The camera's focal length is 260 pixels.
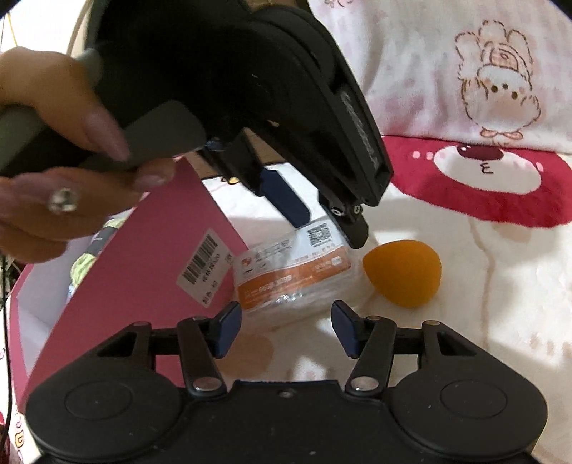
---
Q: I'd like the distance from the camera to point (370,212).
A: 0.208 meters or so.
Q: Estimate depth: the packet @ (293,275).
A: It's roughly 0.170 meters from the lens.
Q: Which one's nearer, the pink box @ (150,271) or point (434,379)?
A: Point (434,379), by the look of it.
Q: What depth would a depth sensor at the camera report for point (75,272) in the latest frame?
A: Estimated at 0.230 meters.
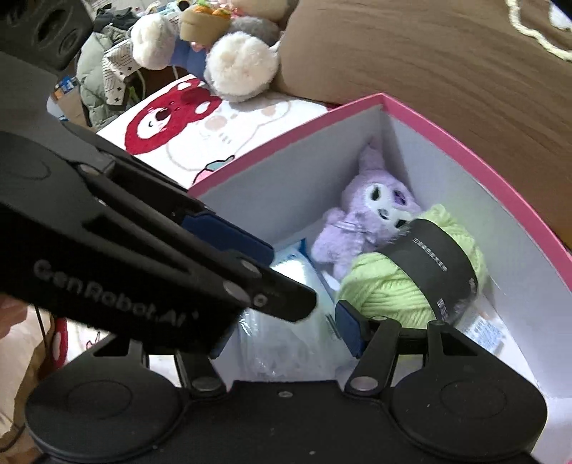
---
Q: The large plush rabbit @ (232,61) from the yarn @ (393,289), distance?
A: My estimate is 0.387 meters.
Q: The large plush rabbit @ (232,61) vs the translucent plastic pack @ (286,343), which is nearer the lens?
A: The translucent plastic pack is closest.
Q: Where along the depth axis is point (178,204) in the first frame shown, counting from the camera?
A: I'd say 0.162 meters.
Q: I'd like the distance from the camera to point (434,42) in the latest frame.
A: 0.168 meters.
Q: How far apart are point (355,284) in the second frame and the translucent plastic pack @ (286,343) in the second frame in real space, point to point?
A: Estimated: 0.062 meters.
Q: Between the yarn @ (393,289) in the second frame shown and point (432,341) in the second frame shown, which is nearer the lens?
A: Point (432,341) in the second frame shown is closer.
